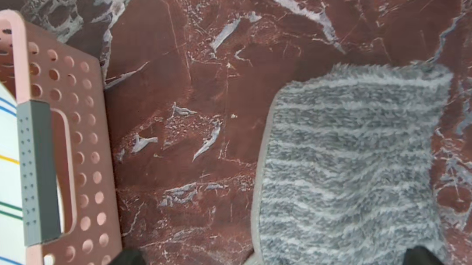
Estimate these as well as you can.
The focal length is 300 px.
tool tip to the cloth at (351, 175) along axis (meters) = 0.070
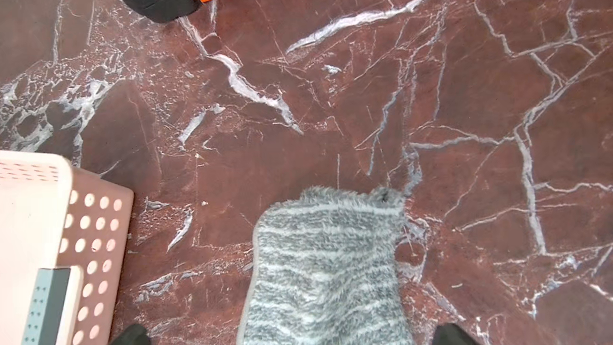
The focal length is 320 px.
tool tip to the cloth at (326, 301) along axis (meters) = 0.070
